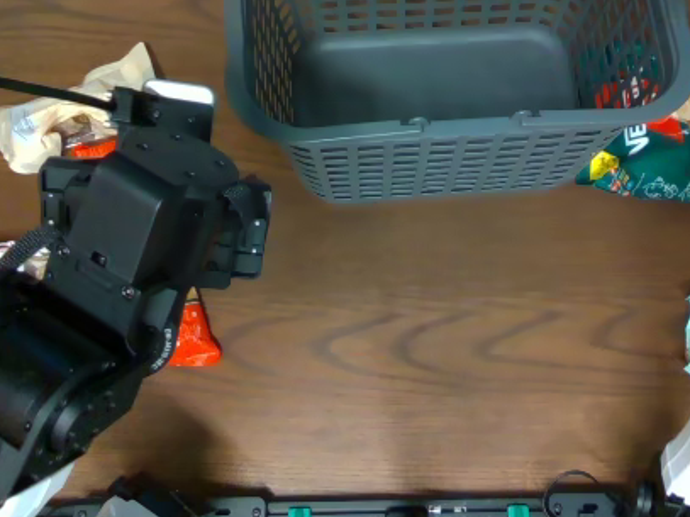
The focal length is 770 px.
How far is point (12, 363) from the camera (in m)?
0.320
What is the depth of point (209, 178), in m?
0.364
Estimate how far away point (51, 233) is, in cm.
50.5
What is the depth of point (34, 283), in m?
0.372
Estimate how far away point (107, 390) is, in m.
0.339
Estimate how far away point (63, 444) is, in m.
0.327
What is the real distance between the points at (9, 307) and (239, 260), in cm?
19.6
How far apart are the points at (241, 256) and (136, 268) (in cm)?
16.6
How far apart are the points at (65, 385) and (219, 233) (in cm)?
18.1
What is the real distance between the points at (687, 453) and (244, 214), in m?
0.440
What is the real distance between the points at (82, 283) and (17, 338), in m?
0.043
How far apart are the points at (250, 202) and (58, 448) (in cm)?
21.6
